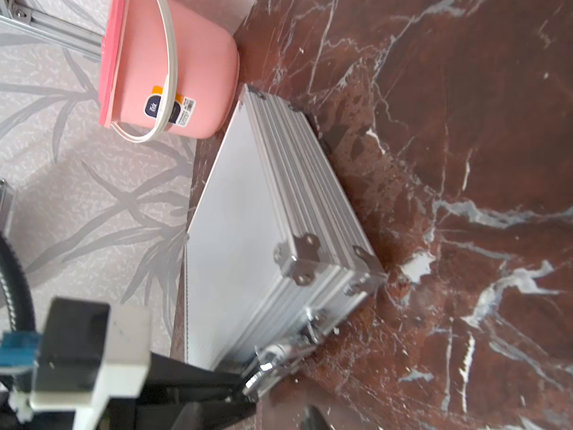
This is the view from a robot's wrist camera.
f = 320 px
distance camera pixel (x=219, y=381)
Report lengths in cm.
about 20.8 centimetres
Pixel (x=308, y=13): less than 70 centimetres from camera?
yes
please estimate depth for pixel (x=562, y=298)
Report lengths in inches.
about 5.6 inches
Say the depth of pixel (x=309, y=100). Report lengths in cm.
about 32.6 centimetres
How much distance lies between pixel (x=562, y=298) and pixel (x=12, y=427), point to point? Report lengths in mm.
about 283 millimetres
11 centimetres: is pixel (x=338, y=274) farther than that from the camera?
yes
